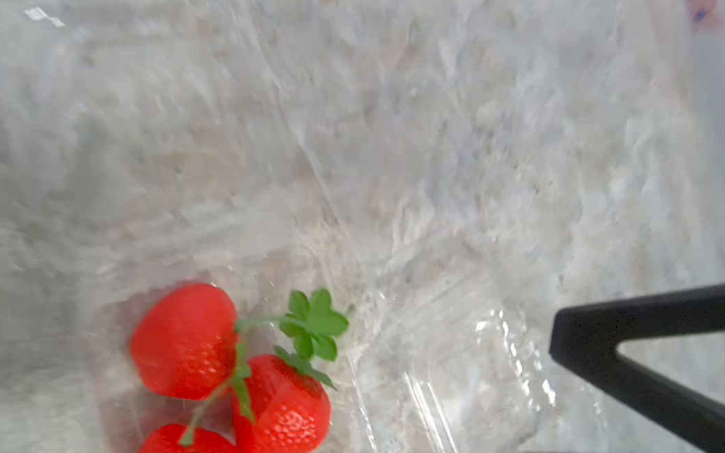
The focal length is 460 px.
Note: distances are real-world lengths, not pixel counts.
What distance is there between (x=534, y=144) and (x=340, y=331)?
0.686ft

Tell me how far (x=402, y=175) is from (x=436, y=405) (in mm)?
113

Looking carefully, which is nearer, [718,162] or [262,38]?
[262,38]

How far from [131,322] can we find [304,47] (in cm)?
15.2

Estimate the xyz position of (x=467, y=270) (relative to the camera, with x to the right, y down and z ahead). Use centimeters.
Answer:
(5.3, 2.3, 28.2)

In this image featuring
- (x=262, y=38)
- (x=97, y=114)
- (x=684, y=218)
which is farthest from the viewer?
(x=684, y=218)

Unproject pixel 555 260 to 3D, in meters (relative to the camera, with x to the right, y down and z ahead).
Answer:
(0.113, 0.020, 0.329)

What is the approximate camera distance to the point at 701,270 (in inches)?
16.86

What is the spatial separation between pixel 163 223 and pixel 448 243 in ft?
0.521

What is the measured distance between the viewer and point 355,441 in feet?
0.729

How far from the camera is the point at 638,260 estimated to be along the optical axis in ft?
1.252

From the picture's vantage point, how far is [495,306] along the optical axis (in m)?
0.291

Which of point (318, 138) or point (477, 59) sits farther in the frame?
point (477, 59)

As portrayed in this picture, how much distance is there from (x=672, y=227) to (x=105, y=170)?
407mm

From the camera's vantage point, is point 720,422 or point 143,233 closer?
point 720,422

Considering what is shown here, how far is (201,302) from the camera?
158 millimetres

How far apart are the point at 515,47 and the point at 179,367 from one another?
0.956ft

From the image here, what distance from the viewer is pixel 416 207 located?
0.266 meters

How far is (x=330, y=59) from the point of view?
0.245 metres

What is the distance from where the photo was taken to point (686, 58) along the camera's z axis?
473 mm

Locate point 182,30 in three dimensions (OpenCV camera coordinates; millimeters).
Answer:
(-81, -84, 196)

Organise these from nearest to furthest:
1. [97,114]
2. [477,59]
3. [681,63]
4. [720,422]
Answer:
[720,422] → [97,114] → [477,59] → [681,63]

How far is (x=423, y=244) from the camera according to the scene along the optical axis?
0.265m
